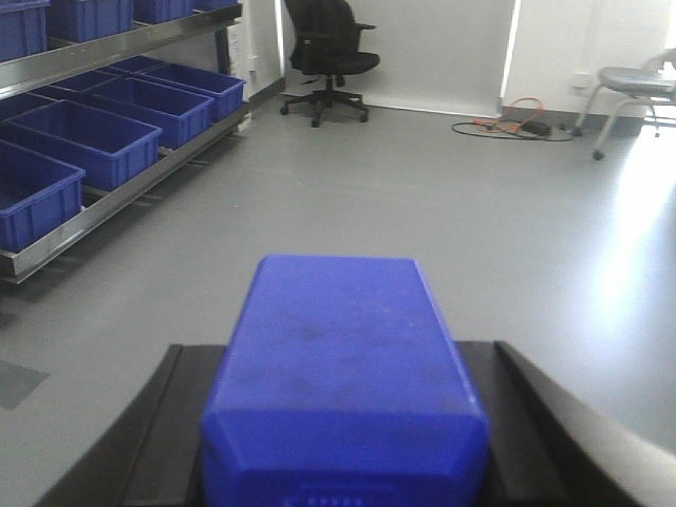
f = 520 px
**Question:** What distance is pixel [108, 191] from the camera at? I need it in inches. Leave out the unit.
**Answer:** 79.0

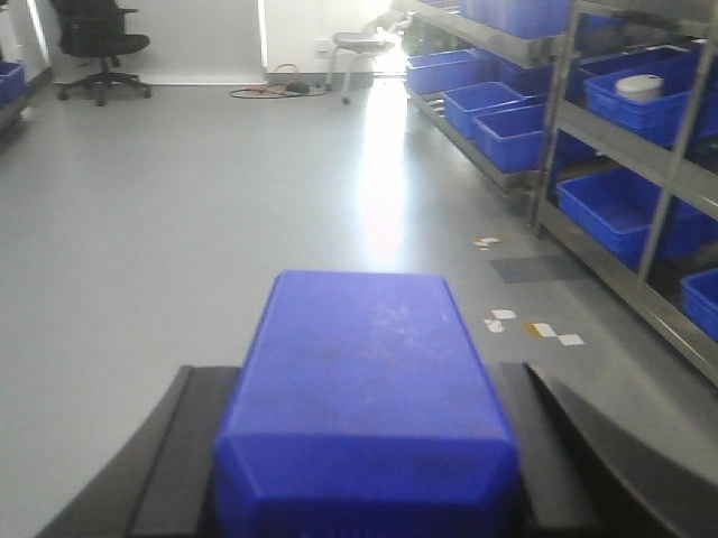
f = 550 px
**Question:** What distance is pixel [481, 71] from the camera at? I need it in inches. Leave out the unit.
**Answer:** 134.6

